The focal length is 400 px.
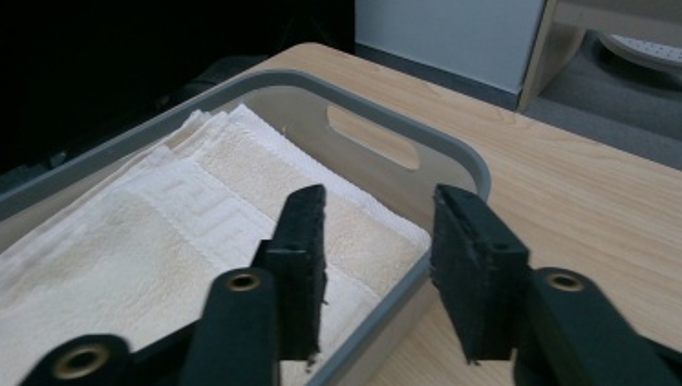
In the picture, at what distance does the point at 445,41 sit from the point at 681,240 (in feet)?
4.119

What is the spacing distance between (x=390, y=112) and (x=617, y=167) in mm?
216

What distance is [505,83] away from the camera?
134.2 cm

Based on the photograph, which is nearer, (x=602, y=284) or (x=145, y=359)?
(x=145, y=359)

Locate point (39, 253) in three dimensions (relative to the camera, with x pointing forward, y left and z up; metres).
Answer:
(0.226, 0.170, -0.034)

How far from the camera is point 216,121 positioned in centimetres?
27.6

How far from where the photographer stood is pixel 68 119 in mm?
799

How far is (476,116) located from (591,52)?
1624 mm

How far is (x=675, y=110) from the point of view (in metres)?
1.314

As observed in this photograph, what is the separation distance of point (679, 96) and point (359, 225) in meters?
1.645

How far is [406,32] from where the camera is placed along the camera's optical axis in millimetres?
1460

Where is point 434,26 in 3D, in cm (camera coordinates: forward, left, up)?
(137.4, -32.5, 58.0)

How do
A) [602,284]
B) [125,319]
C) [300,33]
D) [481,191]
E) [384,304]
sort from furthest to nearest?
[300,33], [602,284], [125,319], [481,191], [384,304]

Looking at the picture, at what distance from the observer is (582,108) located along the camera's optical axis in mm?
1357

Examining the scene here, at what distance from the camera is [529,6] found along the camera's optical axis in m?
1.153

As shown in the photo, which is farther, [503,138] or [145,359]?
[503,138]

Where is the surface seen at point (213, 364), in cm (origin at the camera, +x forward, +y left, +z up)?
(5.2, 1.7, -2.3)

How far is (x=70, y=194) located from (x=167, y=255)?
0.064 meters

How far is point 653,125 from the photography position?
1272 mm

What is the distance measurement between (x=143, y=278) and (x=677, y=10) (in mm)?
1318

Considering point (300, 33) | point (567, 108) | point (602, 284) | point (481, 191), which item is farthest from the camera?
point (567, 108)

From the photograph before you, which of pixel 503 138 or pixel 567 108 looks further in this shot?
pixel 567 108

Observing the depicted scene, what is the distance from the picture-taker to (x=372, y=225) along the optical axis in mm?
287
